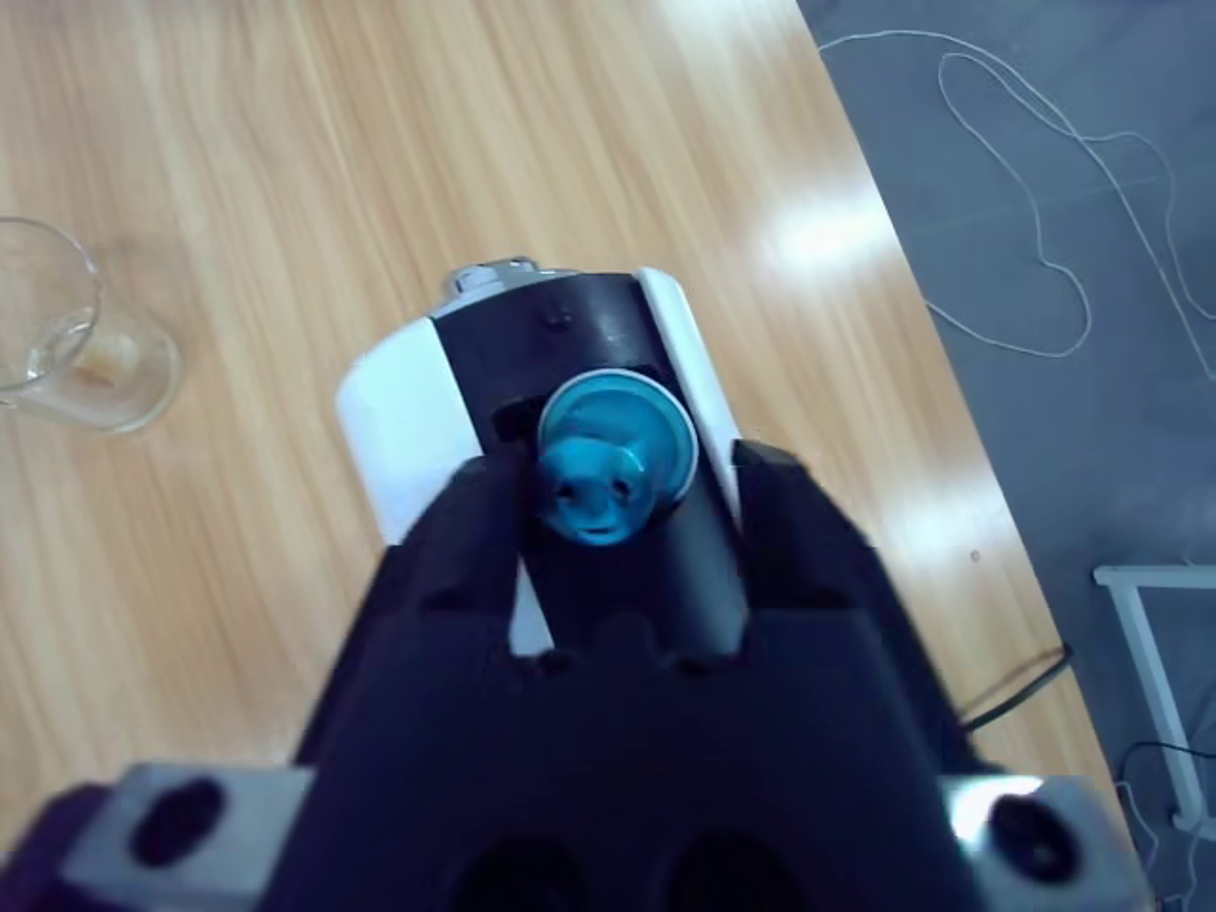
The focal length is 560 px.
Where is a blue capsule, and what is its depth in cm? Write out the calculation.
Position in the image: (605, 466)
Endpoints: (617, 369), (617, 544)
Apparent size = 544 - 369 = 175 px
Actual size: about 3.4 cm
Depth = focal length * actual size / apparent size = 560 * 3.4 / 175 = 10.9 cm
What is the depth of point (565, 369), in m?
0.124
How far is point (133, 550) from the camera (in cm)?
27.5
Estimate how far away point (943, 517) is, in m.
0.424
